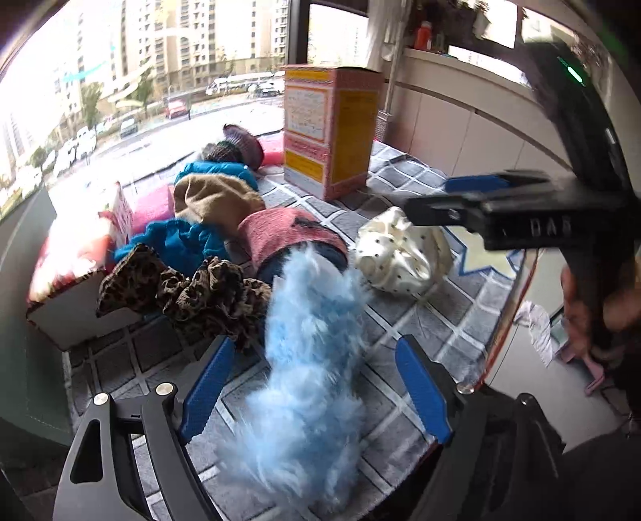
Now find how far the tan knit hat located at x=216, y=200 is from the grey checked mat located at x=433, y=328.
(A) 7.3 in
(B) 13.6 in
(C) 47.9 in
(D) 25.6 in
A
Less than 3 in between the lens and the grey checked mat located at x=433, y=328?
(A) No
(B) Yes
A
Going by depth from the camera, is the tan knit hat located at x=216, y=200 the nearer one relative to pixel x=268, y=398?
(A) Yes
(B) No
B
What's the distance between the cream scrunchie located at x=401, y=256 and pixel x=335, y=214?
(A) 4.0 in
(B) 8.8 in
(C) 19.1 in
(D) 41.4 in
A
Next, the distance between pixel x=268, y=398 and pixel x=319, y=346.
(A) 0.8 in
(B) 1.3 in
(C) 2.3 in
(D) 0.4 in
B
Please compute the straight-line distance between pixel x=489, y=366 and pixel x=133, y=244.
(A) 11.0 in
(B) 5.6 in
A
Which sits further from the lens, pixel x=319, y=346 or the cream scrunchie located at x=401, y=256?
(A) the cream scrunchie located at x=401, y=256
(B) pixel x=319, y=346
A
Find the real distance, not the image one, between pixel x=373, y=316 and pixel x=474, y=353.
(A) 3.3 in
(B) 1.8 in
A
